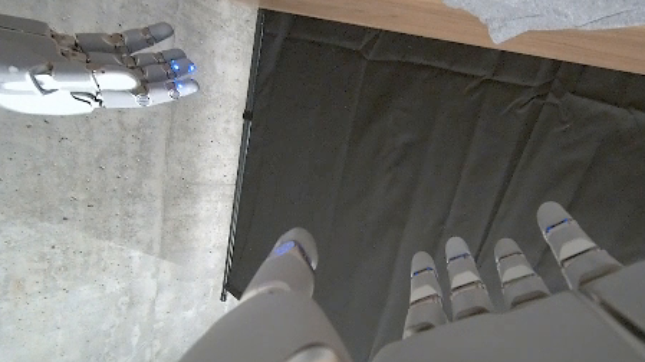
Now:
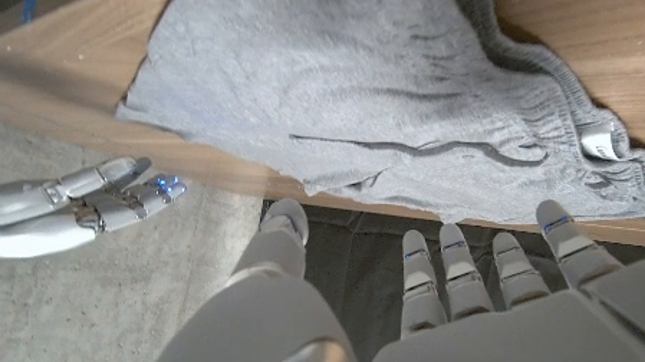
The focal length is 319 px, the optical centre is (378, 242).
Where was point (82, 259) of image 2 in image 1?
hidden
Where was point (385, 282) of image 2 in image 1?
[400, 127]
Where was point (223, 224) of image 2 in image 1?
[209, 38]
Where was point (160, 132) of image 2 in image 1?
out of view
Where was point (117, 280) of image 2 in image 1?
hidden
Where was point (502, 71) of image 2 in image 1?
out of view
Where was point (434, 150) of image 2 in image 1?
out of view
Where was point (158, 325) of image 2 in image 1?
[143, 152]
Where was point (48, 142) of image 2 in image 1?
out of view
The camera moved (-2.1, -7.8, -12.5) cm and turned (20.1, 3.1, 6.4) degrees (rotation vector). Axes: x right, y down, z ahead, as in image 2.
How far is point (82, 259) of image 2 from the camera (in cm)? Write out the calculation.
Same point in image 1: hidden, so can't triangulate
Depth ≈ 77.5 cm
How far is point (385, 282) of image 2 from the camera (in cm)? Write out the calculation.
Same point in image 1: (400, 127)
Lens distortion: small, but non-square pixels can throw off triangulation
Depth ≈ 87.2 cm
